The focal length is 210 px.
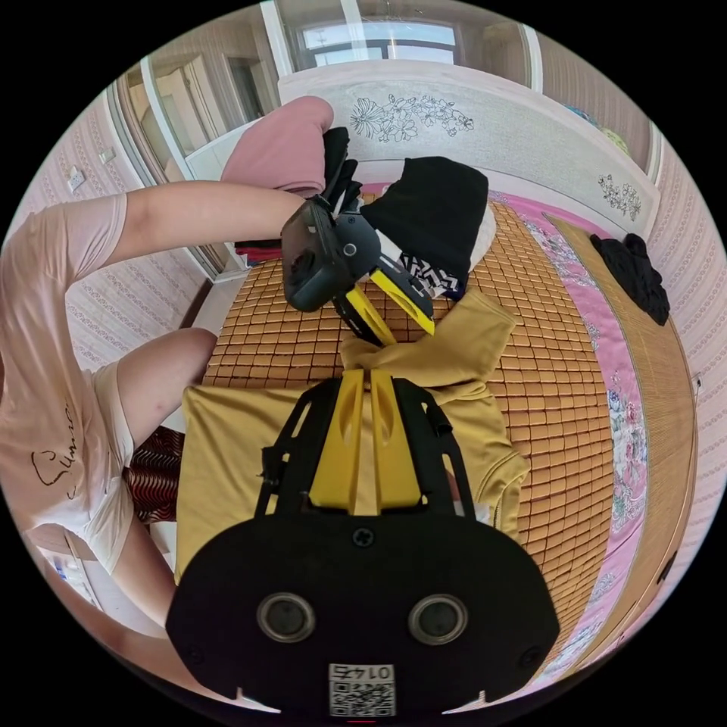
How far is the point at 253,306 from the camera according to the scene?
0.409 metres

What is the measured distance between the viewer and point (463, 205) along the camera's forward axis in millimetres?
288

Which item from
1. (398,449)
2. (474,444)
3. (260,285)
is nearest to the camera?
(398,449)

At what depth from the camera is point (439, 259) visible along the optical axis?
298mm

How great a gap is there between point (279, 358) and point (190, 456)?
0.251 meters

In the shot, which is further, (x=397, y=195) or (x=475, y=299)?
(x=475, y=299)

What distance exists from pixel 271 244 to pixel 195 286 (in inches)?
49.21

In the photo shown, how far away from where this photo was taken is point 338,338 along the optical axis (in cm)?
35.4

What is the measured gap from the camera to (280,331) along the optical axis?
0.375 meters

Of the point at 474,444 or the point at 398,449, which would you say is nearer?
the point at 398,449

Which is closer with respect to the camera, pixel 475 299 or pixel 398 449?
pixel 398 449

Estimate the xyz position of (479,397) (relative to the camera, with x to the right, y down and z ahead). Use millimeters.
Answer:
(171, 39, 292)

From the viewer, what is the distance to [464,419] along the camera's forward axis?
28.6cm

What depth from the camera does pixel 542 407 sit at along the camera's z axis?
28.0cm

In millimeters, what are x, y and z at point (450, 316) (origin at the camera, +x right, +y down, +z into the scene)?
(151, -98, 355)

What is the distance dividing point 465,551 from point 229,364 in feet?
1.413

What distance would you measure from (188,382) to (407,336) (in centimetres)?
47.1

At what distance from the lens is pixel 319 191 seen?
287mm

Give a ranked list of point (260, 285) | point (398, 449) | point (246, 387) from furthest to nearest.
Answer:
point (260, 285), point (246, 387), point (398, 449)

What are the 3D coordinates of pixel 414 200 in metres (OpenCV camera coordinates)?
(0.084, -0.292, 0.289)

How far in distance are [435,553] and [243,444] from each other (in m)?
0.335

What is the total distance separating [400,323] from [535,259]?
46.4cm

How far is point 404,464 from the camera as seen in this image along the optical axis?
0.068 meters
